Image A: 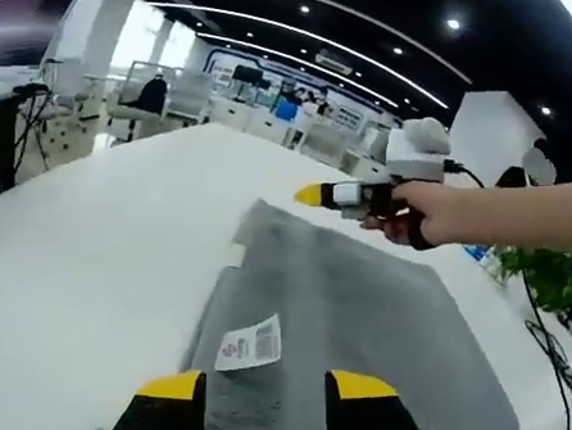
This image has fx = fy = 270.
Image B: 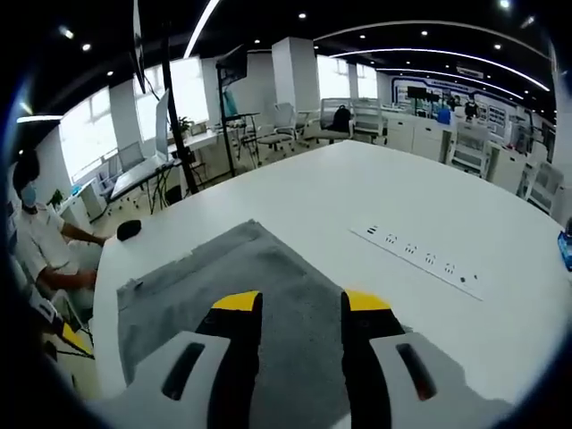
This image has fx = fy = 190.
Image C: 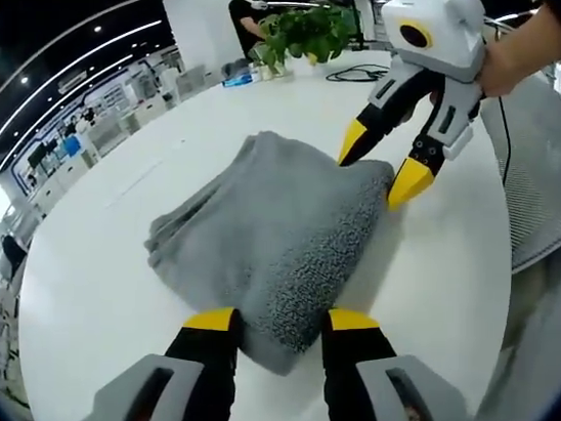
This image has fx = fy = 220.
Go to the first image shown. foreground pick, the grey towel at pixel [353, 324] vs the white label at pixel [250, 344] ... The white label
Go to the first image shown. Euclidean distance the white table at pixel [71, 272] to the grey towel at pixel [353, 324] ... 26.3 cm
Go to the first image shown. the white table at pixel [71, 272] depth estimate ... 16.2 cm
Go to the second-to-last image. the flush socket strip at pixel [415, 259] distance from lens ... 25.9 cm
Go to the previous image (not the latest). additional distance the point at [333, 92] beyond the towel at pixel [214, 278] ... 439.0 cm
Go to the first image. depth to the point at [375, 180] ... 29.8 cm
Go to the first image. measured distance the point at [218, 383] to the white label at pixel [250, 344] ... 3.3 cm
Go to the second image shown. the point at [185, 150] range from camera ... 67.3 cm
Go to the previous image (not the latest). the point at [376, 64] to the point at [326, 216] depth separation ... 443.5 cm
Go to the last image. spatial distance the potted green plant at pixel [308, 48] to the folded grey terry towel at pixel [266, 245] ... 68.3 cm
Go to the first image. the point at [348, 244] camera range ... 42.9 cm
